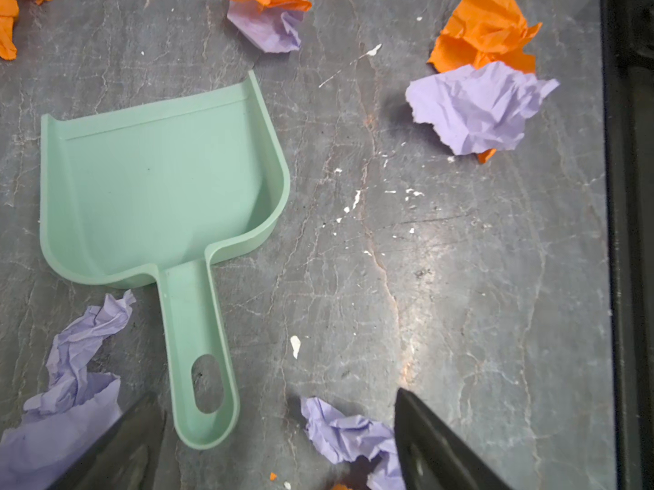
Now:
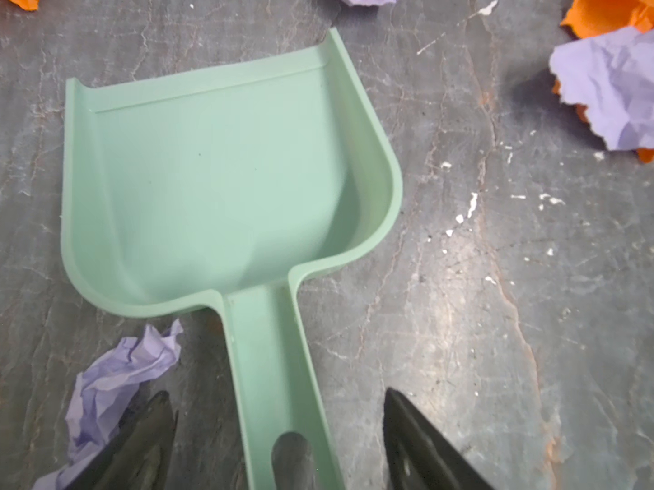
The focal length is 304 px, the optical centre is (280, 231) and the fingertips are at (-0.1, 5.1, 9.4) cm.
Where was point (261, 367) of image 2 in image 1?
[187, 316]
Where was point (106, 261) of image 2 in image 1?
[74, 248]
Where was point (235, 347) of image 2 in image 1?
[168, 302]
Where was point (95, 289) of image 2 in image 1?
[66, 268]
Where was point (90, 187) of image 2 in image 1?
[62, 196]
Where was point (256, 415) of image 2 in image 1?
[181, 345]
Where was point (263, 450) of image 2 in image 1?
[184, 368]
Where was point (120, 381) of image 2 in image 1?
[86, 334]
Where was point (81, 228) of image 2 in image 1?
[55, 227]
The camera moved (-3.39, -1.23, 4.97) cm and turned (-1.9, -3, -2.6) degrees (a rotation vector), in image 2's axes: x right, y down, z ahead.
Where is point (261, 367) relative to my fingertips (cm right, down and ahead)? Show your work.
In image 1: (187, 316)
Lens distortion: small
Without the rotation = (187, 316) rotated by (1.9, 3, 2.6) degrees = (201, 300)
Parallax in y = 300 − 367 = -67 px
Pixels from centre = 300 − 231 = 69 px
Depth = (focal length × move down − pixels from centre × move ahead) ÷ parallax = (304 × (-1.23) − 69 × 4.97) ÷ (-67) = (-373.92 − 342.93) ÷ (-67) = -716.85 ÷ (-67) = 10.7 cm
Right of the camera ≈ -0.6 cm
Down from the camera ≈ 4.5 cm
From the fingertips = (right, down, depth) − fingertips = (-0.6, 4.5, 10.7) − (-0.1, 5.1, 9.4) = (-0.5, -0.6, 1.3) cm
Is that point where the fingertips would close? maybe
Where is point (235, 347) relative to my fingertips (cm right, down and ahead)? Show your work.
In image 1: (168, 302)
Lens distortion: small
Without the rotation = (168, 302) rotated by (1.9, 3, 2.6) degrees = (184, 286)
Parallax in y = 286 − 347 = -61 px
Pixels from centre = 286 − 231 = 55 px
Depth = (focal length × move down − pixels from centre × move ahead) ÷ parallax = (304 × (-1.23) − 55 × 4.97) ÷ (-61) = (-373.92 − 273.35) ÷ (-61) = -647.27 ÷ (-61) = 10.6 cm
Right of the camera ≈ -1.5 cm
Down from the camera ≈ 3.8 cm
From the fingertips = (right, down, depth) − fingertips = (-1.5, 3.8, 10.6) − (-0.1, 5.1, 9.4) = (-1.4, -1.3, 1.2) cm
Is that point where the fingertips would close? no
